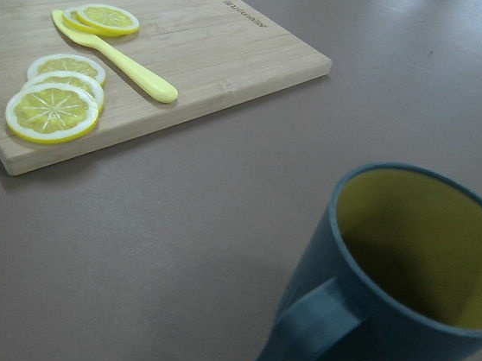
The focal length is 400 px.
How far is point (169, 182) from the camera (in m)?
0.281
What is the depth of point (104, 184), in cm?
26.9
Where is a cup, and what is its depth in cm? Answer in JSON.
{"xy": [401, 244], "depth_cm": 21.3}
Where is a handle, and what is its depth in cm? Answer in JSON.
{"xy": [320, 318], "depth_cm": 13.5}
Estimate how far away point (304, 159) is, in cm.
32.7
